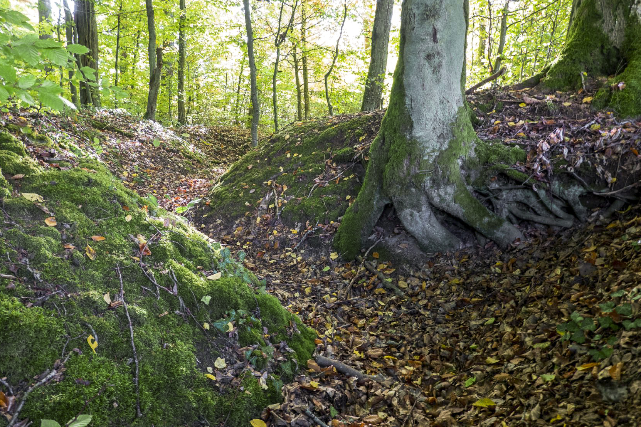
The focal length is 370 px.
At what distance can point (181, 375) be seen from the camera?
8.66 ft

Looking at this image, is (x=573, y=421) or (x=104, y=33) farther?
(x=104, y=33)

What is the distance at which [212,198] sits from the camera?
7.59m

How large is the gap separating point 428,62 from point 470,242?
2412 mm

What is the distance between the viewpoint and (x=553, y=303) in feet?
11.0

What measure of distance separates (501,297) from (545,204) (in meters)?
1.47

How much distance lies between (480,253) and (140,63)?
2092 centimetres

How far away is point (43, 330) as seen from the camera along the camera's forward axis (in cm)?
228

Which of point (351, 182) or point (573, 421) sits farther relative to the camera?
point (351, 182)

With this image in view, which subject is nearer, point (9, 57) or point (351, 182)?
point (9, 57)

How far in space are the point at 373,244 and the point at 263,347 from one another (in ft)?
8.45

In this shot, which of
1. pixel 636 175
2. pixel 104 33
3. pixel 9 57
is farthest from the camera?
pixel 104 33

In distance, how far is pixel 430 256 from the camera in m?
4.98

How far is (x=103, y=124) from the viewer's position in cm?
955

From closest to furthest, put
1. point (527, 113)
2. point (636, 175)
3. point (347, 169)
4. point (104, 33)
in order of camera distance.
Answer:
1. point (636, 175)
2. point (527, 113)
3. point (347, 169)
4. point (104, 33)

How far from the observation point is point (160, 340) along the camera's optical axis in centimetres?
274

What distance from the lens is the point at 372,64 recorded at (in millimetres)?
8927

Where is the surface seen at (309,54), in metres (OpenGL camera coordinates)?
(-0.51, 7.01, -16.24)

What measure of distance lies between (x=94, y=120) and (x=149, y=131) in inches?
83.2

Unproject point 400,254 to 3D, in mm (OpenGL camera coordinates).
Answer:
(1100, -564, -5123)

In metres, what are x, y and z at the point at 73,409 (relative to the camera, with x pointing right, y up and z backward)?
(-1.41, -1.12, -2.08)

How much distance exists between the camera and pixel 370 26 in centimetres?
1594

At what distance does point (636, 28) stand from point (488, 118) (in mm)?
2241
